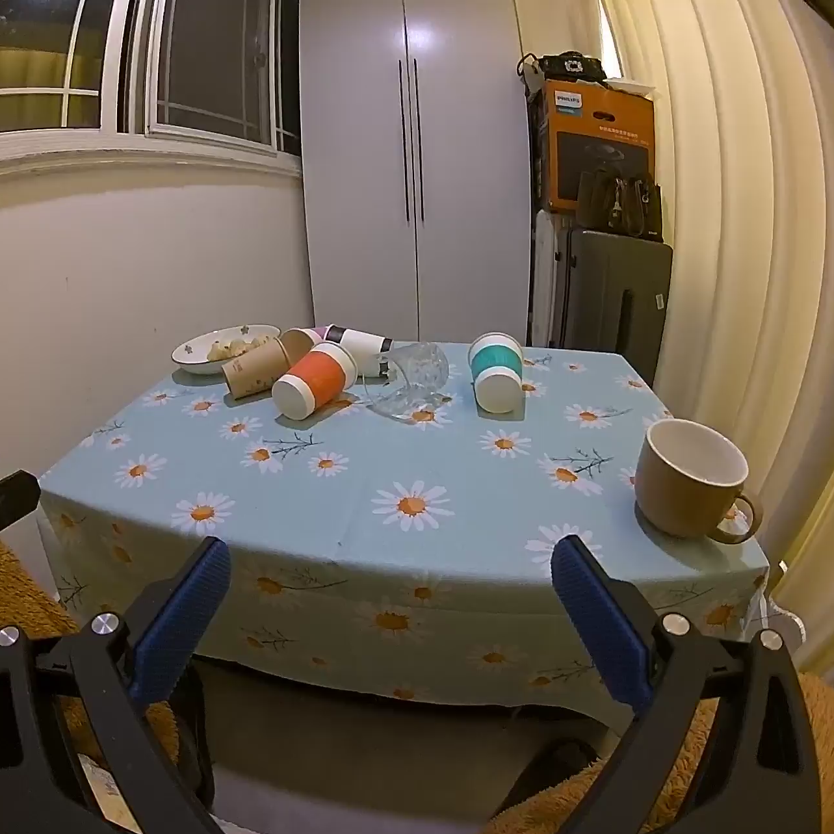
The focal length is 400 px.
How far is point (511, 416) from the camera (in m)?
0.454
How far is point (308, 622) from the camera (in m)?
0.325
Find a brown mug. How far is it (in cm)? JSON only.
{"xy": [702, 482], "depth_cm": 21.8}
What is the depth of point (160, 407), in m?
0.523
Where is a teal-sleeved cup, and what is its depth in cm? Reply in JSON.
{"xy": [496, 356], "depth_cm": 45.7}
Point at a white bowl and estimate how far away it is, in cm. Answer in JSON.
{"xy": [199, 364], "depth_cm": 57.9}
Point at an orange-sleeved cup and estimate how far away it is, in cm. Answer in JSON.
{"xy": [326, 371], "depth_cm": 46.5}
